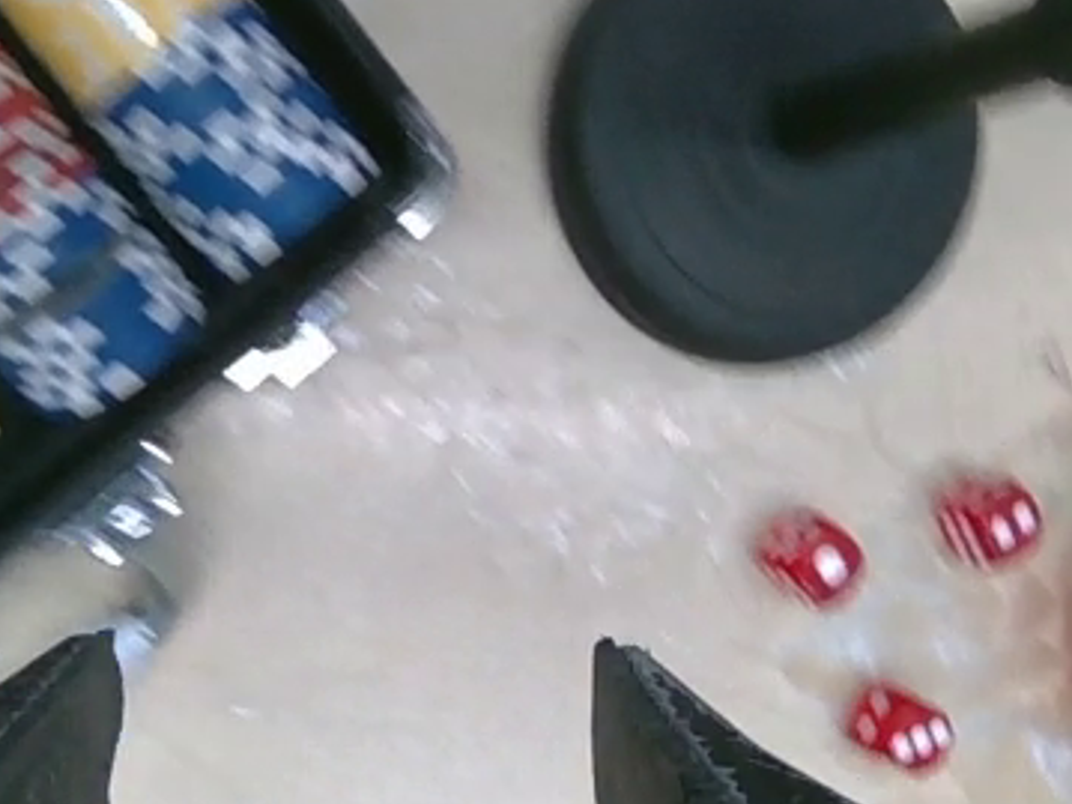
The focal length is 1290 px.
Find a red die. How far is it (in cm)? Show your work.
Position in the image: (900, 727)
Endpoints: (855, 704), (948, 751)
Span in the image = √((948 − 855)² + (751 − 704)²) = 104 px
True span ≈ 2.4 cm
Depth = focal length × true span / span in the image = 1290 × 2.4 / 104 = 29.8 cm
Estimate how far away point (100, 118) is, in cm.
24.0
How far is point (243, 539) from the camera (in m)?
0.288
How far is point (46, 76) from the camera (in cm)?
24.3
